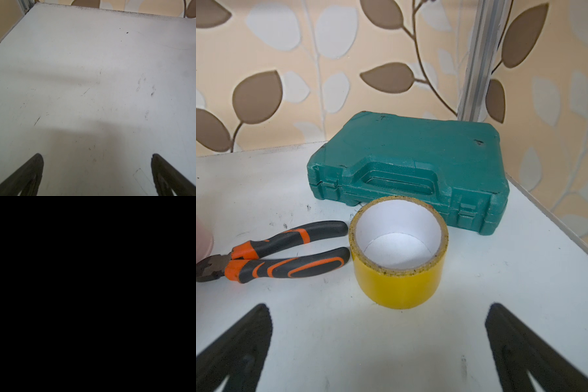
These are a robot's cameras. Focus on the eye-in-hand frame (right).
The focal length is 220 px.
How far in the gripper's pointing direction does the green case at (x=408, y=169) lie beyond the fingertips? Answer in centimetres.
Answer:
The green case at (x=408, y=169) lies ahead of the gripper tips, along the gripper axis, by 19.2 cm.
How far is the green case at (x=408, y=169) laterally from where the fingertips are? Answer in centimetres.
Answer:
The side-to-side move that centers the gripper on the green case at (x=408, y=169) is 3.7 cm right.
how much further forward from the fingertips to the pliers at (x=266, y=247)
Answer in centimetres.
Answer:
Along where the gripper points, the separation between its tips and the pliers at (x=266, y=247) is 12.0 cm.
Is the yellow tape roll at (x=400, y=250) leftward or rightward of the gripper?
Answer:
Relative to my fingers, the yellow tape roll at (x=400, y=250) is on my right.
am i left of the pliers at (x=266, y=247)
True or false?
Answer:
false
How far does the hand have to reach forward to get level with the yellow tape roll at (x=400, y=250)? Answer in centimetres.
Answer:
In the gripper's forward direction, the gap from the tips to the yellow tape roll at (x=400, y=250) measures 12.3 cm.
